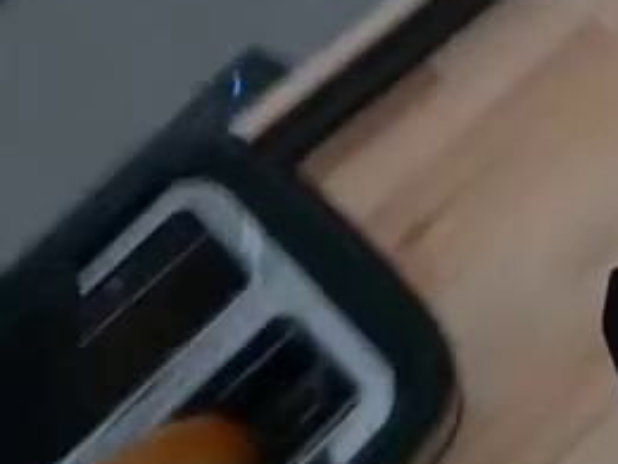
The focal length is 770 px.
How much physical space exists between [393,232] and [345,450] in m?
0.18

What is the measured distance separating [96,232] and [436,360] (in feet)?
0.33

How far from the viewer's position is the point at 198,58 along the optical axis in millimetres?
1328

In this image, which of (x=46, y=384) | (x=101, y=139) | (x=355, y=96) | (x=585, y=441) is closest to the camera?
(x=46, y=384)

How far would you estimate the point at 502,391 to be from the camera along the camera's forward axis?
1.123 ft

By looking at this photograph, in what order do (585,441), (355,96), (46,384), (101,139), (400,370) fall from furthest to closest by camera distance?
(101,139) > (355,96) > (585,441) > (400,370) > (46,384)

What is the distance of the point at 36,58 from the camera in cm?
137.5

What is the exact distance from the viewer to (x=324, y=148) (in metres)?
0.38

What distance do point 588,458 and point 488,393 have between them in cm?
4.7

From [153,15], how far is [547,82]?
1.11m

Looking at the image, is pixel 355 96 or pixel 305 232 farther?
pixel 355 96

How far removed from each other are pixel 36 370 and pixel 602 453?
0.29 meters

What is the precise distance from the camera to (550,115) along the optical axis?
14.57 inches

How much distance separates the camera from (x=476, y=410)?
1.122 ft

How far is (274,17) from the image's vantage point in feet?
4.35

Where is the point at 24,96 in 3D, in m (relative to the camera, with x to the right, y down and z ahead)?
(-0.512, -0.245, 1.359)

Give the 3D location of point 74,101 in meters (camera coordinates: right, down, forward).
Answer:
(-0.415, -0.232, 1.340)

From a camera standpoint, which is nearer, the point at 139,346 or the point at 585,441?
the point at 139,346

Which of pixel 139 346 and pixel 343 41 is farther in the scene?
pixel 343 41

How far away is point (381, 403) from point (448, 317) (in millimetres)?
162

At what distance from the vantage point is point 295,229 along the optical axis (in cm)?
20.9

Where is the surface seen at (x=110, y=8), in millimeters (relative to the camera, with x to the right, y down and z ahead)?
(-366, -411, 1380)

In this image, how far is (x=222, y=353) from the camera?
0.676 feet
